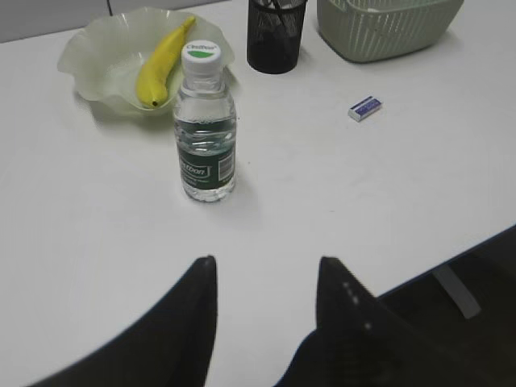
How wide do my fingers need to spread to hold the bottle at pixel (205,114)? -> Approximately 0.054 m.
